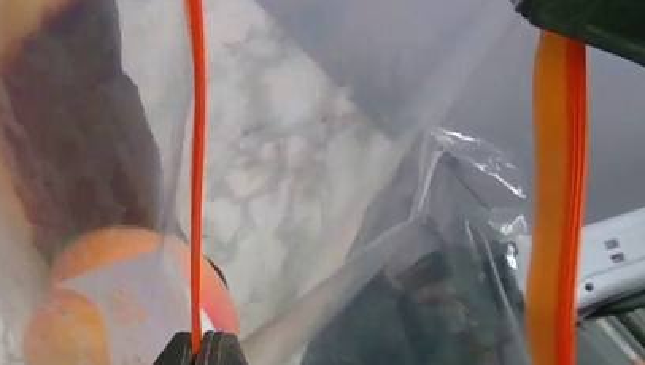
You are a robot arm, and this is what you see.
Pick the farther one: the spot at pixel (213, 205) or the spot at pixel (2, 330).
[A] the spot at pixel (213, 205)
[B] the spot at pixel (2, 330)
Answer:
[A] the spot at pixel (213, 205)
Which lies at a shorter distance from the camera: the spot at pixel (243, 153) or the spot at pixel (552, 32)?
[A] the spot at pixel (243, 153)
[B] the spot at pixel (552, 32)
Answer:
[B] the spot at pixel (552, 32)
Guess how far the spot at pixel (281, 297) is from the lens.
[A] 0.808 m
[B] 0.359 m
[C] 0.539 m
Answer:
[C] 0.539 m
